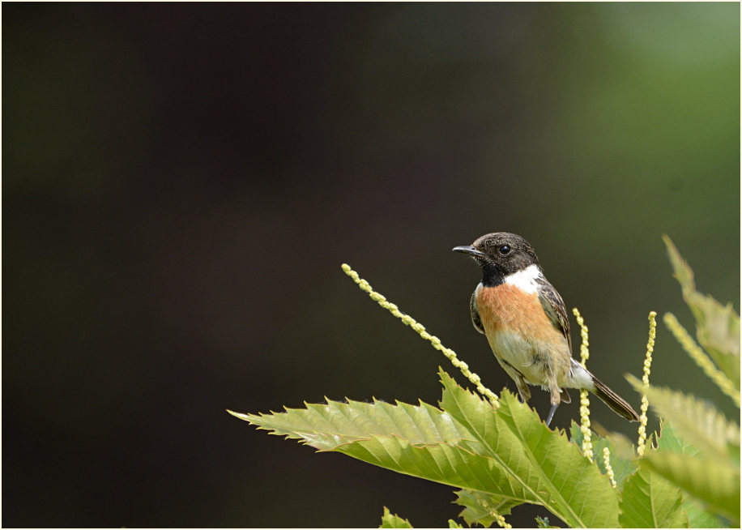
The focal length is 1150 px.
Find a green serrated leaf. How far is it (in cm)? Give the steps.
Location: (359, 424)
Opposite edges: (230, 412), (471, 436)
Apparent size = sqrt((471 - 230)^2 + (436 - 412)^2) = 242 px
True size: about 11.0 cm
Distance = focal length * true size / apparent size = 1150 * 11.0 / 242 = 52.3 cm
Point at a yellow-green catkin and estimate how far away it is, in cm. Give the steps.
Location: (422, 334)
Opposite edges: (342, 266), (497, 399)
Apparent size = sqrt((497 - 342)^2 + (399 - 266)^2) = 204 px
True size: about 9.0 cm
Distance = focal length * true size / apparent size = 1150 * 9.0 / 204 = 50.7 cm
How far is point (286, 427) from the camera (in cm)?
51.7
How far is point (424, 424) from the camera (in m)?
0.522
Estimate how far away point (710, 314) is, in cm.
41.9
